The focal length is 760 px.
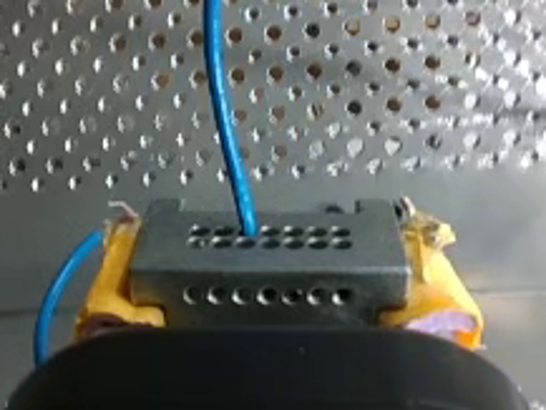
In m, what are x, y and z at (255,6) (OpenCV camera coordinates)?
(-0.009, -0.107, 0.408)

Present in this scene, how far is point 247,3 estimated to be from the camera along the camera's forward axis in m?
0.408

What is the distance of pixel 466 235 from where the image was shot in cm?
42.1

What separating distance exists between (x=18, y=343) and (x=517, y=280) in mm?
289

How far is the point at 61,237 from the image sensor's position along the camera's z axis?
43.5cm

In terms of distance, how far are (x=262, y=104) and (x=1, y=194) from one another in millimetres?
158

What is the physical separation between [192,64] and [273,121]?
0.177 feet

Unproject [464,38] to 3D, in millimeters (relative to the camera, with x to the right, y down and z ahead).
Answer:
(102, -88, 405)

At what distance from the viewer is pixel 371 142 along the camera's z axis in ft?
1.364

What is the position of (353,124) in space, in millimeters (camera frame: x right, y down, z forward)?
(44, -44, 415)

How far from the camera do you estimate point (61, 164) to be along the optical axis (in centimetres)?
43.4

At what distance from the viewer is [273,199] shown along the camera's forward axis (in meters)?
0.425

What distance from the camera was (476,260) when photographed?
423mm

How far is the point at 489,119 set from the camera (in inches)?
16.25

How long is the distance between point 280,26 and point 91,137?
0.122 m

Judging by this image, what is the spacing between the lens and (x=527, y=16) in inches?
15.82

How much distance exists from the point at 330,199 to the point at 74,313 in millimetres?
163

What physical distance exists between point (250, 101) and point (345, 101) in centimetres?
5.2
